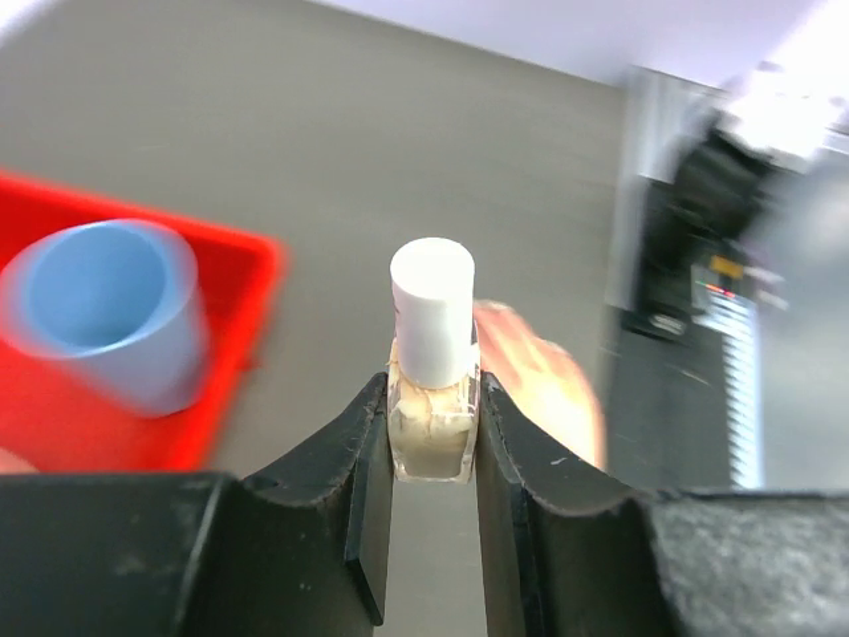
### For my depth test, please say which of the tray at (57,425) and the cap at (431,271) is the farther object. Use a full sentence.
As for the tray at (57,425) and the cap at (431,271), the farther away is the tray.

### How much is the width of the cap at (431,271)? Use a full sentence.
Width-wise, the cap at (431,271) comes in at 1.5 cm.

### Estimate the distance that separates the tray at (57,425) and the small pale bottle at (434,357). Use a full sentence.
The estimated distance from the small pale bottle at (434,357) to the tray at (57,425) is 37.9 cm.

